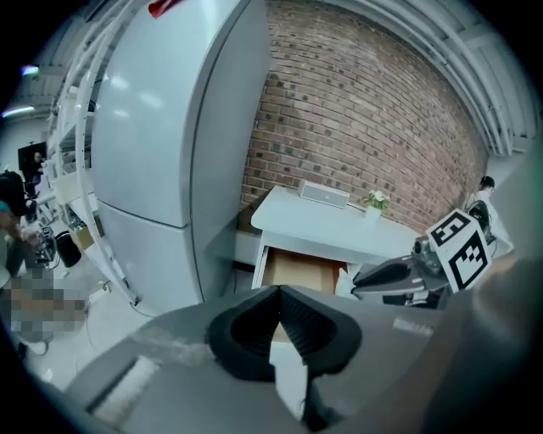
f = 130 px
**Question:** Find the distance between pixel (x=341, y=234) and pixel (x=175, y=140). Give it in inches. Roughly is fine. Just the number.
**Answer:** 17

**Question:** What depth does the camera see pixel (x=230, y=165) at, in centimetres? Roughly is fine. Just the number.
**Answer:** 48

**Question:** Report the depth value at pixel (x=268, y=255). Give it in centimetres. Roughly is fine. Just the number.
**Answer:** 47

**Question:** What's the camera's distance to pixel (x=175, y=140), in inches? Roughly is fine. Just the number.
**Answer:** 7

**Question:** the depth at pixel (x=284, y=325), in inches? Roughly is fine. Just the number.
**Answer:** 4

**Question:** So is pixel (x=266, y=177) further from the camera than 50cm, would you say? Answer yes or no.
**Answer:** yes

